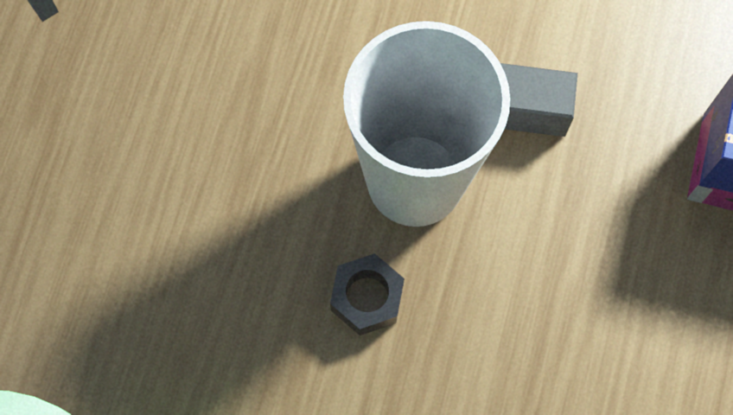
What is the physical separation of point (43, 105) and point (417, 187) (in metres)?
0.216

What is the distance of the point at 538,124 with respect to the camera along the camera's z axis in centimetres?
62.5

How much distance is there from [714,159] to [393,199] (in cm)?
14.9

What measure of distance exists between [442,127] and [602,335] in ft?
0.414

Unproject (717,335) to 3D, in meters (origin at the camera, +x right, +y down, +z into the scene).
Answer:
(0.168, 0.061, 0.609)

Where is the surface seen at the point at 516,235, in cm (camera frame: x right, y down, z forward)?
(7.3, 1.4, 62.2)

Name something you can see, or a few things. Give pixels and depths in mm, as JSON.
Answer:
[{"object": "block", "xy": [540, 99], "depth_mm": 612}, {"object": "nut", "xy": [359, 272], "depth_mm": 602}]

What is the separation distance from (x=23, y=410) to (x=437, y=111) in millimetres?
296

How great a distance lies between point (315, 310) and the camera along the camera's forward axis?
0.611 meters

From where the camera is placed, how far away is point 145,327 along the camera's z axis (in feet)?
1.996

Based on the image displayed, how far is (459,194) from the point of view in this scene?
57.7 cm

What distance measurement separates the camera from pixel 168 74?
2.118 feet

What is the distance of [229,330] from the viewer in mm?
608

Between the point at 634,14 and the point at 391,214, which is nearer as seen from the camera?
the point at 391,214

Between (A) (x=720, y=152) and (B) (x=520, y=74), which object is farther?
(B) (x=520, y=74)

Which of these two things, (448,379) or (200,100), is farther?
(200,100)

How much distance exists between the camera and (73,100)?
2.104ft

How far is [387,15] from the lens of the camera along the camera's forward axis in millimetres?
656
